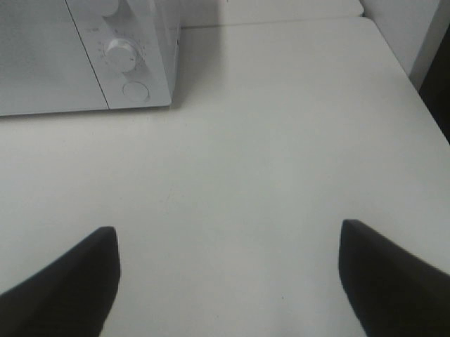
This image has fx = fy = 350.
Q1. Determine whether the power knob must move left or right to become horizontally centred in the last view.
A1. right

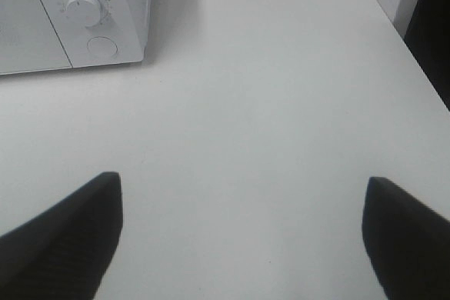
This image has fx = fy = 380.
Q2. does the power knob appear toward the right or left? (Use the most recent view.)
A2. left

